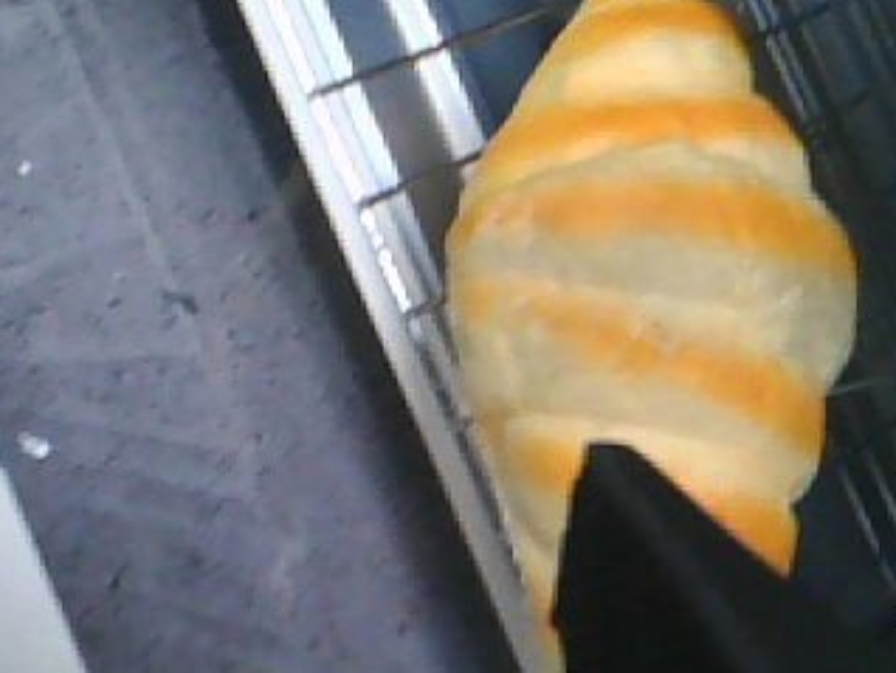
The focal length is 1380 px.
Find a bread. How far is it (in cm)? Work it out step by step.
Location: (652, 268)
Edge pixels: (451, 311), (847, 237)
Size in pixels = sqrt((847 - 451)**2 + (311 - 237)**2) = 403 px
True size ~ 7.3 cm
Depth = focal length * true size / size in pixels = 1380 * 7.3 / 403 = 25.0 cm
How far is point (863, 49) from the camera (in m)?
0.415
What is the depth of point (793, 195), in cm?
24.9
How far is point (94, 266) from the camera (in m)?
0.312
